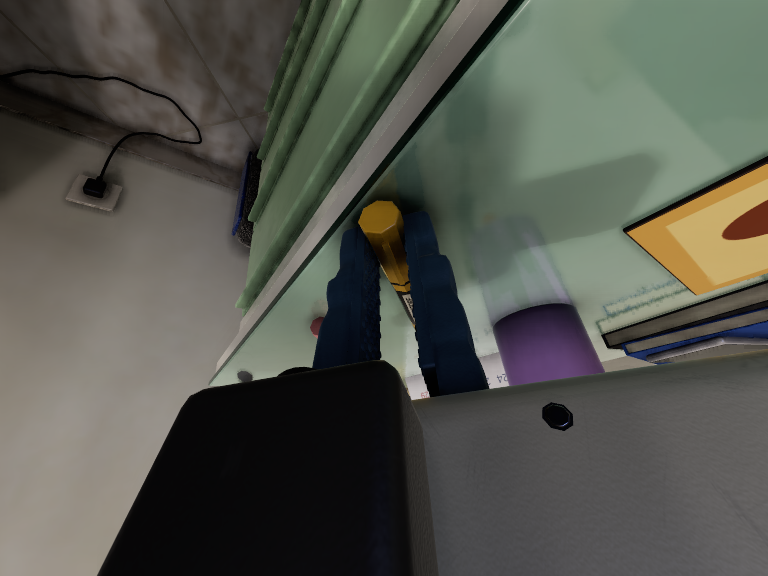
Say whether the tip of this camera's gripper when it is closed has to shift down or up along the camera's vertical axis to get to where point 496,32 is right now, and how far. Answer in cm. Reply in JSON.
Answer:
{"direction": "up", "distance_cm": 4.6}

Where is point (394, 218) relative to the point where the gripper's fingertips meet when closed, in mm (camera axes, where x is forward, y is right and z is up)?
(-24, 8, 6)

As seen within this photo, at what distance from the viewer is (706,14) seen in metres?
0.077

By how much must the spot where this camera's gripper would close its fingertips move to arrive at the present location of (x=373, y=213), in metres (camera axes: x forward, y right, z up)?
(-0.020, 0.000, 0.009)

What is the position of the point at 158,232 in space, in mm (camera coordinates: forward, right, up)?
(770, -597, 147)

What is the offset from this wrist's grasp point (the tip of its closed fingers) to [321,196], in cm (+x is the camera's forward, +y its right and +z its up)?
(11.5, -4.9, 5.8)

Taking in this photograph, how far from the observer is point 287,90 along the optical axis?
47.2 centimetres

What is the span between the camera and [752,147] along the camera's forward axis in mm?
120

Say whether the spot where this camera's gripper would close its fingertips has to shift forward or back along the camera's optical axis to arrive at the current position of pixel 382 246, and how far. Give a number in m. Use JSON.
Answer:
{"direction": "back", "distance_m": 0.020}

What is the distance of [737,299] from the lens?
27.4 centimetres

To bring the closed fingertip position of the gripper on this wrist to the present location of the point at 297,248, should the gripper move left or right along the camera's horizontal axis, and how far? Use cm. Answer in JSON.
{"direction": "left", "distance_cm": 7.7}

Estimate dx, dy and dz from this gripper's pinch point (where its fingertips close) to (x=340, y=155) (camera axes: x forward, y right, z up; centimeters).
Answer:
(8.5, -2.9, 8.0)

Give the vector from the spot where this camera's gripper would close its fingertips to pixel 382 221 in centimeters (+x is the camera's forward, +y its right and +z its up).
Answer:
(-2.3, 0.4, 0.5)

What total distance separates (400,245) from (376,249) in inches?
0.40

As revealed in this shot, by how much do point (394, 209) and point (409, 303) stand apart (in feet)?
0.230

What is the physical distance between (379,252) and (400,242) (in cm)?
1.0

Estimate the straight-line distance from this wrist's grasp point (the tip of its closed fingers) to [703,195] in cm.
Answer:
15.9

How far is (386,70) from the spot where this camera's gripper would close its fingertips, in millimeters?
115

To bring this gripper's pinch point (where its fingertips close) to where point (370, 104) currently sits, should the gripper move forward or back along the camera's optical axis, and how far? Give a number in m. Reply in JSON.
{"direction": "forward", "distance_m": 0.054}

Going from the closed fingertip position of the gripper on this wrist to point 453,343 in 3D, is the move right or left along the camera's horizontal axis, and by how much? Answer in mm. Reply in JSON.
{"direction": "right", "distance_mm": 22}
